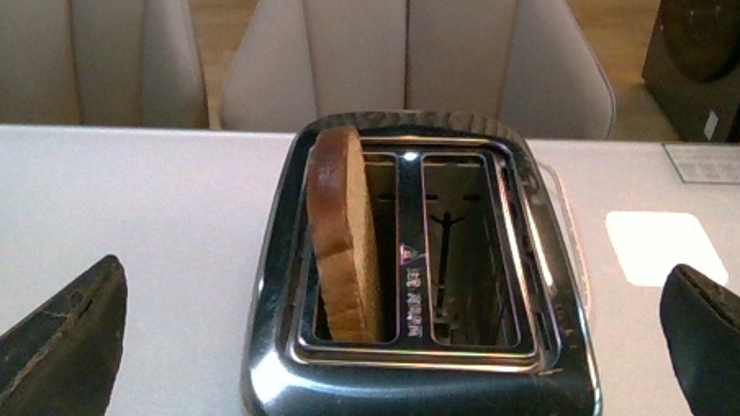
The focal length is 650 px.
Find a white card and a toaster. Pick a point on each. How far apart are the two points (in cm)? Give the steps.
White card: at (658, 246), depth ≈ 59.6 cm
Toaster: at (421, 393), depth ≈ 25.2 cm
Difference across the image ≈ 26.2 cm
Depth difference = 59.6 − 25.2 = 34.4 cm
Distance = √(difference across the image² + depth difference²) = √(26.2² + 34.4²) = 43.2 cm
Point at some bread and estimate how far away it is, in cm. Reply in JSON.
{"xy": [342, 230], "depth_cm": 28.5}
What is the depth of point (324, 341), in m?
0.274
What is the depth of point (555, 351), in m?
0.269
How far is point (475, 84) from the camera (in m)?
0.886
